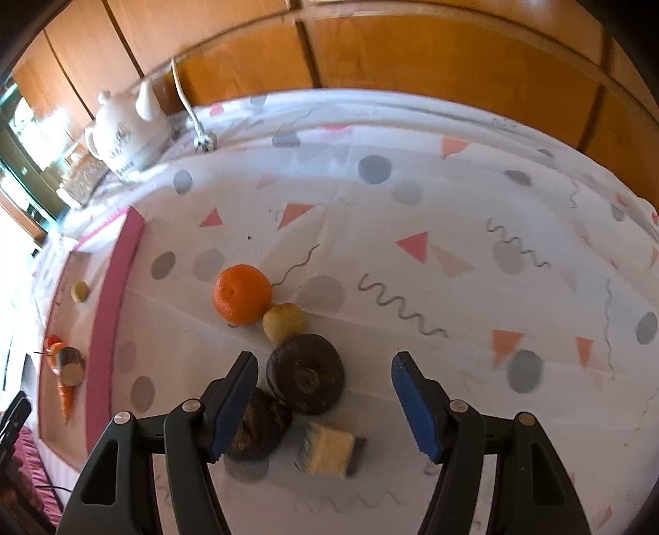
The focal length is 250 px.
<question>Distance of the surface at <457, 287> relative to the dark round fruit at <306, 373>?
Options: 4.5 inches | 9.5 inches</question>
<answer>4.5 inches</answer>
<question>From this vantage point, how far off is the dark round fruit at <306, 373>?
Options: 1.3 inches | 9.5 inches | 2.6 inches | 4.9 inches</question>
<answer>4.9 inches</answer>
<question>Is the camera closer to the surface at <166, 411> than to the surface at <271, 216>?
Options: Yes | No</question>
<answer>Yes</answer>
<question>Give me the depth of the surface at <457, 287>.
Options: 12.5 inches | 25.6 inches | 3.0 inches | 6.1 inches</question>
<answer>6.1 inches</answer>
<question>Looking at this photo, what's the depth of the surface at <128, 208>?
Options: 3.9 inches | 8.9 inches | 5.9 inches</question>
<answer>8.9 inches</answer>
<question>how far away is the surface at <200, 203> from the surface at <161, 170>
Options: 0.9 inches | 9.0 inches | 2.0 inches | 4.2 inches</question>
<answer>4.2 inches</answer>
